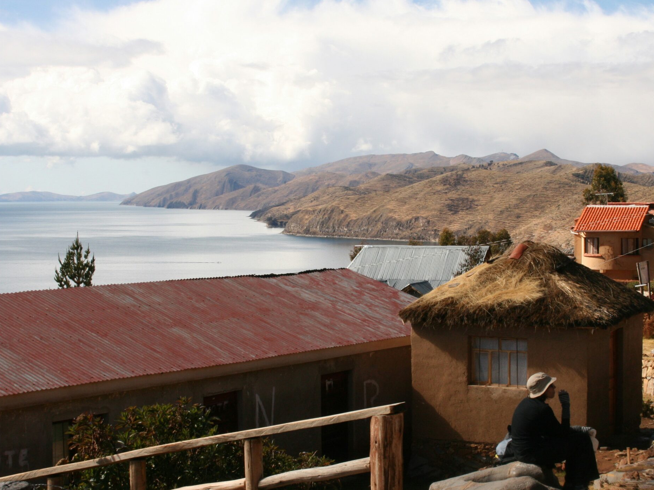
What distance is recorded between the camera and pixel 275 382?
14.2 m

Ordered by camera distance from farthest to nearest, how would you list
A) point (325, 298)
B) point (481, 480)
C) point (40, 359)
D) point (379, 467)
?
point (325, 298) > point (40, 359) > point (481, 480) > point (379, 467)

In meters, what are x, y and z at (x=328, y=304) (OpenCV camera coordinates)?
(0.03, 1.35, 17.71)

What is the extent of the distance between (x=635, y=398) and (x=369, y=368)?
5.09m

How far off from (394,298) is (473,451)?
19.8 feet

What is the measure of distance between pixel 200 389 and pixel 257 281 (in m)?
5.59

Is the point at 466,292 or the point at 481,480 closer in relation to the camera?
the point at 481,480

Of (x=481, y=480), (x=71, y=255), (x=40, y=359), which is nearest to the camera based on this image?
(x=481, y=480)

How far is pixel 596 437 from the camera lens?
1301cm

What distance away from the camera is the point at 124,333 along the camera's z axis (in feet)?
45.9

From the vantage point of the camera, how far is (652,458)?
10.8m

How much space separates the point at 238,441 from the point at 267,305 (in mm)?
9602

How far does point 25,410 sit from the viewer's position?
11.3 m

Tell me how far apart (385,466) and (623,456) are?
7581mm

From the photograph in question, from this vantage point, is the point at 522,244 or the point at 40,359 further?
the point at 522,244

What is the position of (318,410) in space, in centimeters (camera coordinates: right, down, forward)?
(-16, 312, 1480)

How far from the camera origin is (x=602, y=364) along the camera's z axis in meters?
13.2

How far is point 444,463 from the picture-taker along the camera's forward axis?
1407cm

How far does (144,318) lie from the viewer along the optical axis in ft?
48.9

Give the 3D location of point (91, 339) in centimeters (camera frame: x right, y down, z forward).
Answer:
(-399, 161, 1345)

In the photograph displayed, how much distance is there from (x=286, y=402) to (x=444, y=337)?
3108 millimetres

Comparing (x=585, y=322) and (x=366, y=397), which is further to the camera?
(x=366, y=397)

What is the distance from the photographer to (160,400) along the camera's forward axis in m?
12.7
